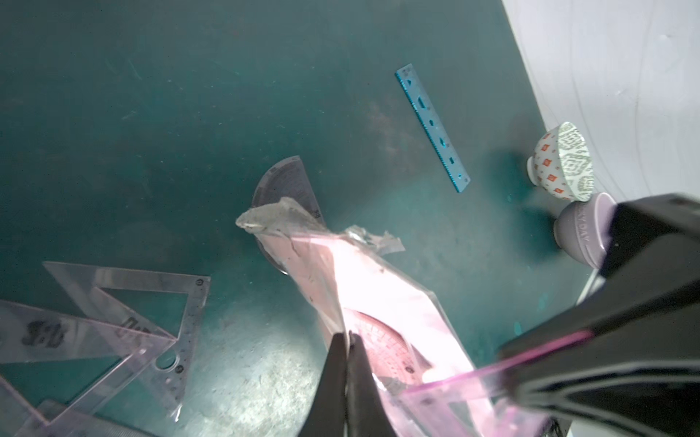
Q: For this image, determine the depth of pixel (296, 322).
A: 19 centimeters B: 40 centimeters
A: A
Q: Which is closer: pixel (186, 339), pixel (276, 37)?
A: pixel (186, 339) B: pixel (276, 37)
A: A
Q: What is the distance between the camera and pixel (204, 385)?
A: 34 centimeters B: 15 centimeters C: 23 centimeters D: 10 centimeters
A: B
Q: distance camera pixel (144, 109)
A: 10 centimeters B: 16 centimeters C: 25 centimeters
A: B
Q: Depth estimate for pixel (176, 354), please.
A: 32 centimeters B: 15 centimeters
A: B
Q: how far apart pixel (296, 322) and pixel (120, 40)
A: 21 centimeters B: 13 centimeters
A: A
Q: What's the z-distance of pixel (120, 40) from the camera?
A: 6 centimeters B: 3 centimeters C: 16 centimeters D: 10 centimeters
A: C
